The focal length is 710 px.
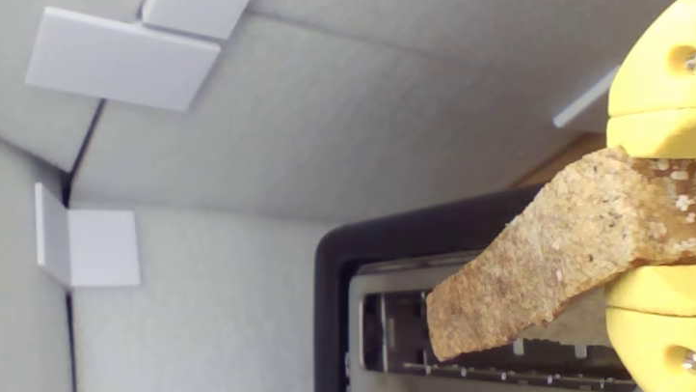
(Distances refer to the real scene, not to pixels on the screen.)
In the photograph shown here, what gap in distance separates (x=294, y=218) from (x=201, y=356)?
183 mm

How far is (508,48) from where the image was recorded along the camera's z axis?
579mm

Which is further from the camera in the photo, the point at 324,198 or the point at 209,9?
the point at 324,198

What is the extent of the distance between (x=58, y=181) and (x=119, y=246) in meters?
0.083

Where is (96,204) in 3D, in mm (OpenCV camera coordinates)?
(-237, 7, 653)

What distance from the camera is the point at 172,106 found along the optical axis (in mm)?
562

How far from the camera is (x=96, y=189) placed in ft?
2.106

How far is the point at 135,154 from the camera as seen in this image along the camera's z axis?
2.001 feet

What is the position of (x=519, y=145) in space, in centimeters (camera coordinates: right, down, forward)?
(15.3, -4.5, 69.2)

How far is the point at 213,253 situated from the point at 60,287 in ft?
0.515

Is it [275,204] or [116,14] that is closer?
[116,14]

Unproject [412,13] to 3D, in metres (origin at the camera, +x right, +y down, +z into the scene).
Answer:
(0.045, -0.130, 0.530)

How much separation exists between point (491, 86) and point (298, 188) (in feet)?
0.651

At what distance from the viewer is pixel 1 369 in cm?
47.8

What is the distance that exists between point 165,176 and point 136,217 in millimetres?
56

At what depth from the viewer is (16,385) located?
48.7 cm

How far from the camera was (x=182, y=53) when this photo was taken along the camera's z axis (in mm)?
516

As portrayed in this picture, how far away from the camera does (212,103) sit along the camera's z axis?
1.879 feet

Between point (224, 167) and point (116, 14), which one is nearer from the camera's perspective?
point (116, 14)

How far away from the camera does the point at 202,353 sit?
0.631 meters

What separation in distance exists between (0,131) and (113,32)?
0.497 feet
